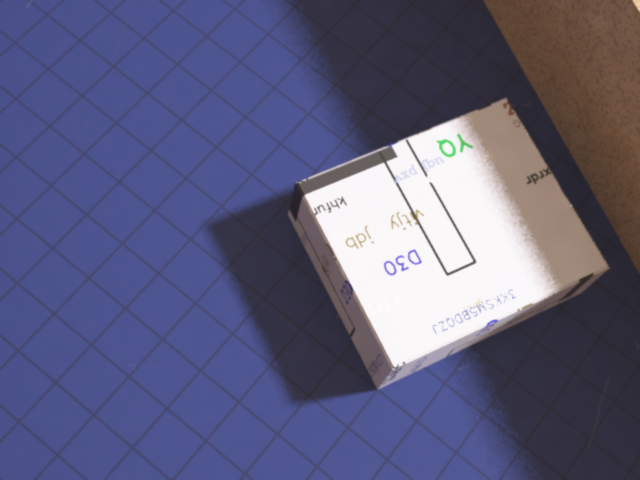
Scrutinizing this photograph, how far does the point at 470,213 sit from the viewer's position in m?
0.324

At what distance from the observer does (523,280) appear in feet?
1.043

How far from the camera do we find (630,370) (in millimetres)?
341

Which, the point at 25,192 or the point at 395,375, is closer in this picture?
the point at 395,375

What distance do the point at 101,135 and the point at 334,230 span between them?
93mm

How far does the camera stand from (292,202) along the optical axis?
33.4 cm

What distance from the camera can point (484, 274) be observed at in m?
0.317

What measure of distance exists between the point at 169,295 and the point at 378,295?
7.1 cm

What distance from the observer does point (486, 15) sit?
0.387 m

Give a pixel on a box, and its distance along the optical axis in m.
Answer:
(443, 240), 0.320 m

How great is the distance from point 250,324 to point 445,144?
0.088 metres

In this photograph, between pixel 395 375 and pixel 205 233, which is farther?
pixel 205 233

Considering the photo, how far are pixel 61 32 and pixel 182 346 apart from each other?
12.5cm

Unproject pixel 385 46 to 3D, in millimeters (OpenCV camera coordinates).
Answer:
(24, -72, 376)

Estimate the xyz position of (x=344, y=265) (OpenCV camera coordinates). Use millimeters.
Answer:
(8, 8, 313)

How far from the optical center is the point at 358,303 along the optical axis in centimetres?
30.9

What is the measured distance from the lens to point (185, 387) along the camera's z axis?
32.1 cm

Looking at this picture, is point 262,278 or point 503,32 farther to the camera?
point 503,32
